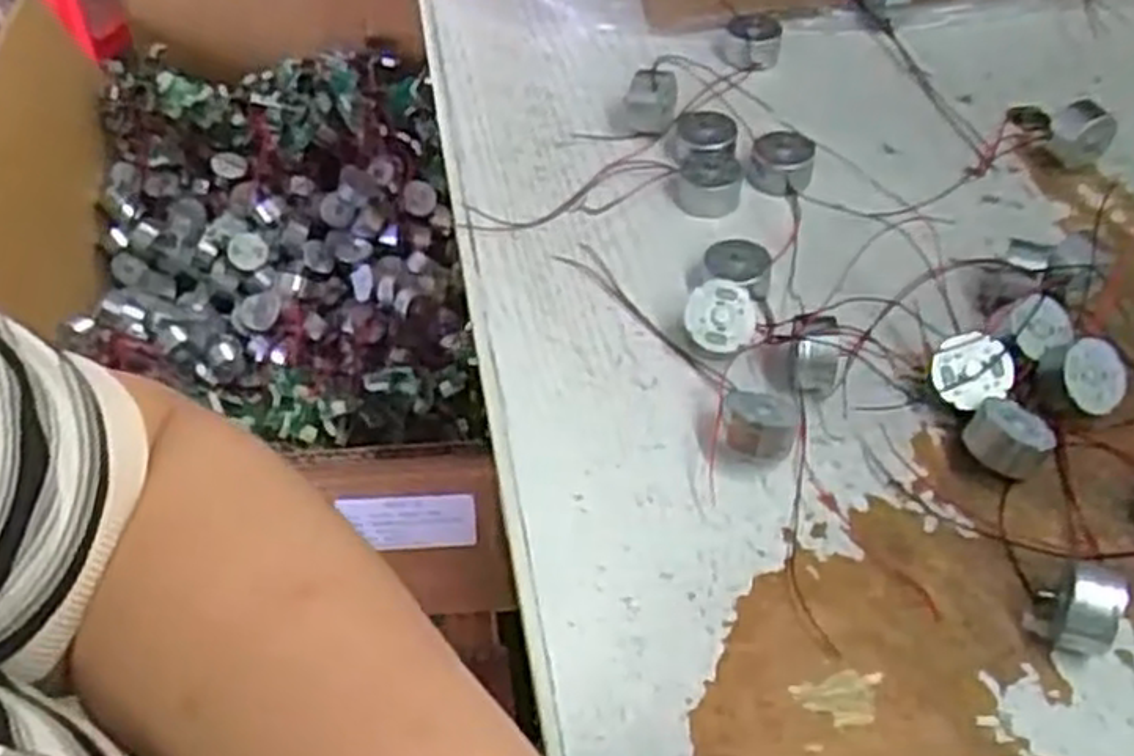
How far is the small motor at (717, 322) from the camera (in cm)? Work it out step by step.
Edges: (682, 317), (762, 317)
Actual span ≈ 2.6 cm
Apparent span = 762 − 682 = 80 px
Focal length ≈ 1050 px
Depth = focal length × actual span / apparent span = 1050 × 2.6 / 80 = 34.1 cm
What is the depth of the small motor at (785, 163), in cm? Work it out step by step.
Edges: (746, 163), (814, 163)
Actual span ≈ 2.6 cm
Apparent span = 814 − 746 = 68 px
Depth = focal length × actual span / apparent span = 1050 × 2.6 / 68 = 40.1 cm
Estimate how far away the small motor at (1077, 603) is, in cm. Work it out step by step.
Edges: (1034, 598), (1130, 598)
Actual span ≈ 2.5 cm
Apparent span = 1130 − 1034 = 96 px
Depth = focal length × actual span / apparent span = 1050 × 2.5 / 96 = 27.3 cm
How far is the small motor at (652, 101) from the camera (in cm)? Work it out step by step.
Edges: (649, 68), (649, 135)
Actual span ≈ 2.7 cm
Apparent span = 135 − 68 = 67 px
Depth = focal length × actual span / apparent span = 1050 × 2.7 / 67 = 42.3 cm
